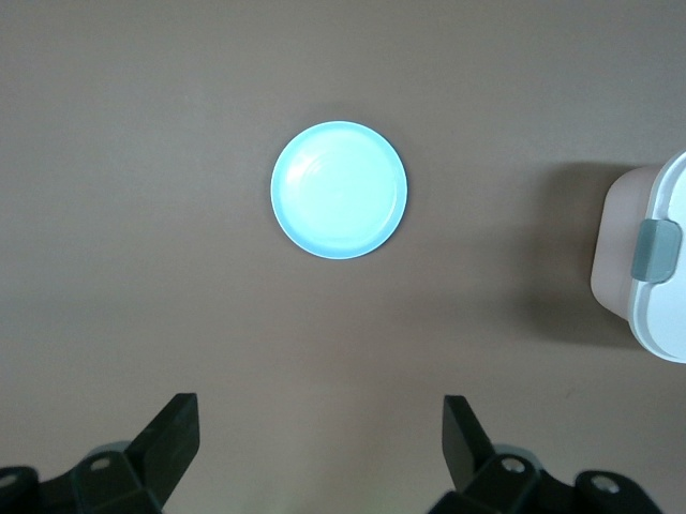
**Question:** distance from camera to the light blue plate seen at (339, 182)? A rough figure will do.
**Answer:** ~23 in

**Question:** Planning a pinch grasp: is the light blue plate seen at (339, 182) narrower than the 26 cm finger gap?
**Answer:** yep

